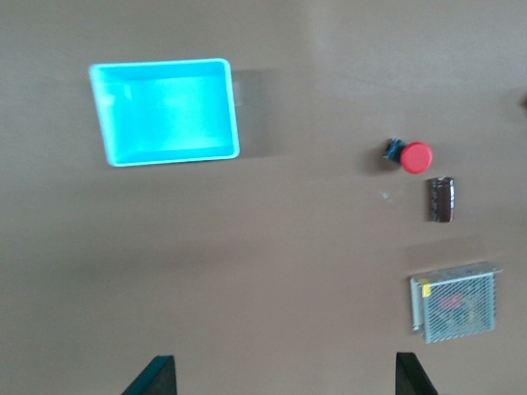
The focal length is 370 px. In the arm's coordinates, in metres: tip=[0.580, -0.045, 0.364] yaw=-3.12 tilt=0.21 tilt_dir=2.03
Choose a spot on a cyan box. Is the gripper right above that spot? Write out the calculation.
Cyan box: pixel (166, 113)
Going straight down, the gripper lands at: (279, 195)
Error right in the picture ≈ -0.139 m
Error up in the picture ≈ 0.113 m
Picture right, in the arm's axes = (cos(yaw), sin(yaw)) = (cos(-3.12), sin(-3.12)) = (-1.000, -0.022)
Picture up, in the arm's axes = (-sin(yaw), cos(yaw)) = (0.022, -1.000)
Move = error right × picture right + error up × picture up = -0.139 × (-1.000, -0.022) + 0.113 × (0.022, -1.000) = (0.141, -0.110) m
Goal = tip + move = (0.580, -0.045) + (0.141, -0.110) = (0.721, -0.155) m
Length of the move = √(0.141² + (-0.110)²) = 0.179 m
Lined up (within 0.02 m)? 0.179 ≥ 0.02, so no
